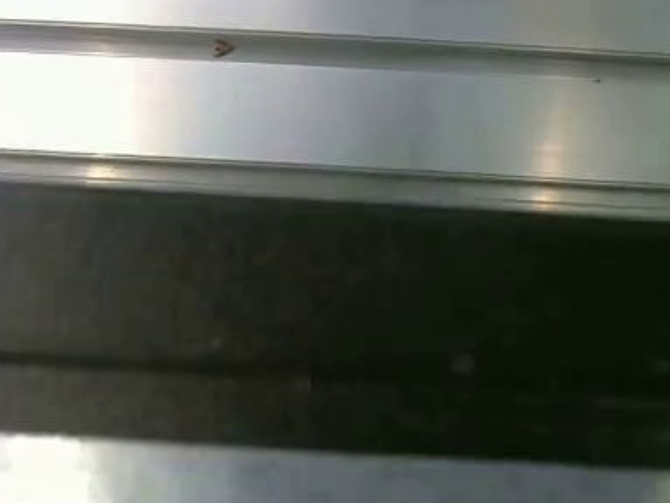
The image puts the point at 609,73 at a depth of 220 mm.
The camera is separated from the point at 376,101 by 215 mm.
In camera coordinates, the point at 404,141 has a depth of 215 mm.
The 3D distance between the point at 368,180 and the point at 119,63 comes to 84 mm.
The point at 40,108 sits 207 mm from the camera.
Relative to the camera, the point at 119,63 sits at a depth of 211 mm.
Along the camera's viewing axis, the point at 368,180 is 214 mm out.
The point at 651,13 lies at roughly 221 mm from the camera.
